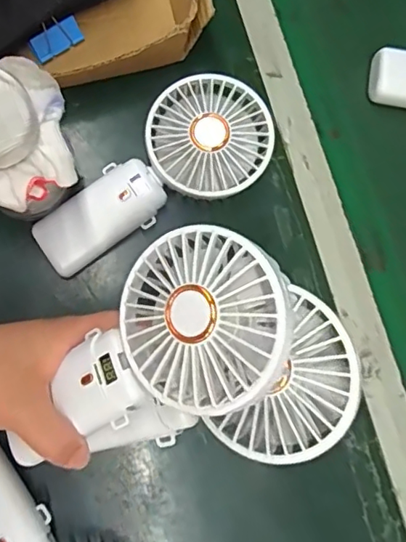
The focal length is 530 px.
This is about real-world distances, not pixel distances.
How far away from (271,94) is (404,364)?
0.725 feet

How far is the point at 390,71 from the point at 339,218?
0.124 m

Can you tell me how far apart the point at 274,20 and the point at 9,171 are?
10.92 inches

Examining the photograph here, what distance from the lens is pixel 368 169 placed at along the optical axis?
44.8 centimetres

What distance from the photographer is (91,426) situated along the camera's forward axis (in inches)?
12.23

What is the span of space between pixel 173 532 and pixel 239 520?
0.142 feet

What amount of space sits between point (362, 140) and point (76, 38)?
0.806 feet

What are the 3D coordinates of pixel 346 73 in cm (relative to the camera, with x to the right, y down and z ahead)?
(11.9, -16.7, 44.7)

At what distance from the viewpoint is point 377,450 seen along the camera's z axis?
41.4 centimetres

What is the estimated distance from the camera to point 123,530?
39.0 cm

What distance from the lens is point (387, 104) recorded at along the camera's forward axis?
1.454 ft

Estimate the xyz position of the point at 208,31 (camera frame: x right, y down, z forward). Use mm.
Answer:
(6, -194, 408)

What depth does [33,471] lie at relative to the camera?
0.385 metres

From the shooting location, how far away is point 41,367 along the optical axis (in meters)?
0.307

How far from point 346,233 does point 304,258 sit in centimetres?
4.4

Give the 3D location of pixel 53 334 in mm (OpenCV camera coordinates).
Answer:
(-89, 35, 319)

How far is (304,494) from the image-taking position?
0.409 meters

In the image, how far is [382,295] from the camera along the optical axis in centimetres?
44.3
